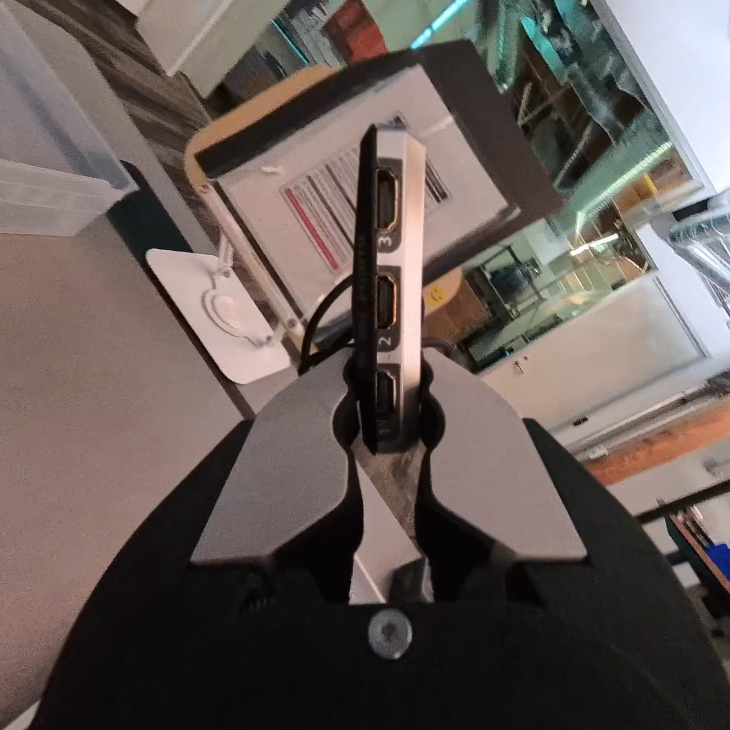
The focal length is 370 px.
When you look at this picture and think about how far things are from the camera, which would you say is nearer, the point at (x=296, y=57) or the grey table at (x=49, y=364)?
1) the grey table at (x=49, y=364)
2) the point at (x=296, y=57)
1) the grey table at (x=49, y=364)

distance from camera to the point at (x=79, y=33)?
1) 2.20 meters
2) 1.15 meters
1) 2.20 meters

How far is the point at (x=557, y=52) from me, looking through this camera?
1) 5.98 meters
2) 3.45 meters
2) 3.45 meters

The point at (x=143, y=43) — depth?
1) 2.84 meters
2) 4.08 meters
3) 5.85 meters
1) 2.84 meters

I'd like to know the distance between the point at (x=329, y=160) and the grey table at (x=49, y=364).
1) 0.20 meters
2) 1.21 meters
3) 0.67 meters
4) 0.37 meters
4) 0.37 meters

At what distance from the camera does the point at (x=329, y=160) appear?
1) 0.22 meters
2) 0.47 meters
2) 0.47 meters

